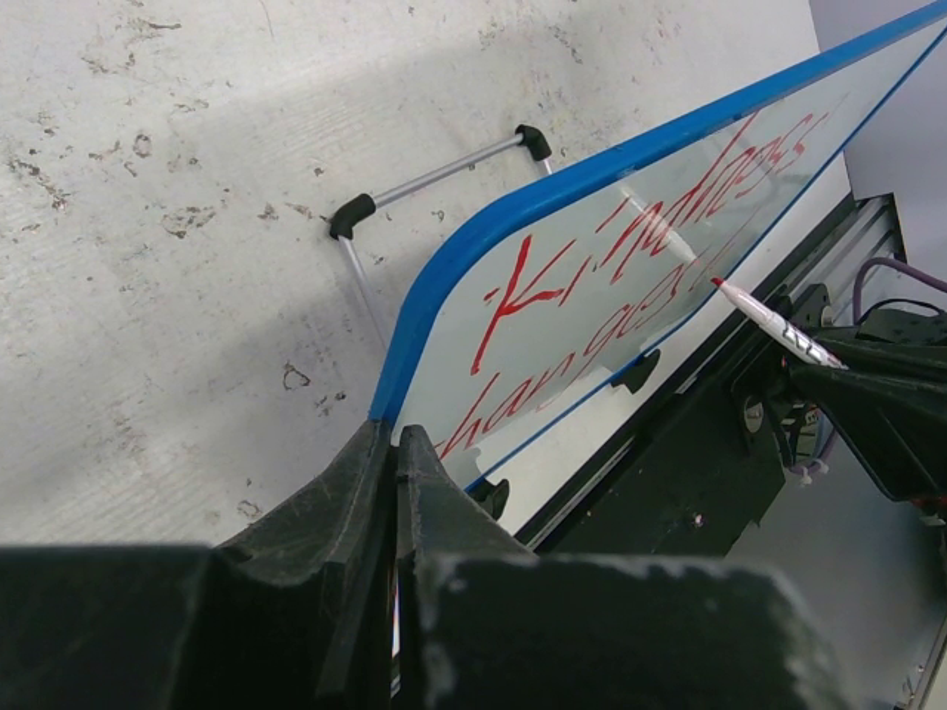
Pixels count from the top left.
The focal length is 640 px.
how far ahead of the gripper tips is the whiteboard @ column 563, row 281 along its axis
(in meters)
0.038 m
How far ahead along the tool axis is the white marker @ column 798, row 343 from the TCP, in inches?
5.1 in
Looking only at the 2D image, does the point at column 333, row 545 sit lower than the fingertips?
yes
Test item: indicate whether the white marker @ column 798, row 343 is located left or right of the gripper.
right
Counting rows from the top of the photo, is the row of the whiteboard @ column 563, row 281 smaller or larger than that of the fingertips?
smaller
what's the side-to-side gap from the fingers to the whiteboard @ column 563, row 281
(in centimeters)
right by 4.2 cm
